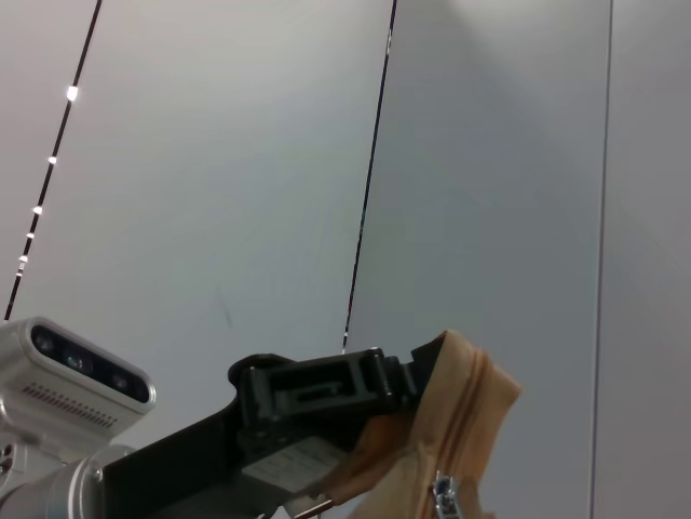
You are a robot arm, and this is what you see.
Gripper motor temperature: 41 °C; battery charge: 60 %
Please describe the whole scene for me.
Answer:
A robot arm with a black gripper reaches in from the lower left and holds a tan, zipped fabric item. A silver device with lenses on its dark front sits at the left edge. Behind them are large, plain grey panels separated by thin lines, some dark with bright spots of light showing through.
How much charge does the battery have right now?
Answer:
60 %
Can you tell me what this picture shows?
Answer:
A black robotic gripper is holding a tan fabric item with a zipper, with a silver camera unit beside it and pale grey panels behind.
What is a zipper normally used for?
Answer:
It is used to open and close things like bags, pouches or clothing.
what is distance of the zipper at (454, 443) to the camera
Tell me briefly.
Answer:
Roughly 19.1 cm.
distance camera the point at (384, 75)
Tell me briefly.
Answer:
Somewhere near 101.8 cm.
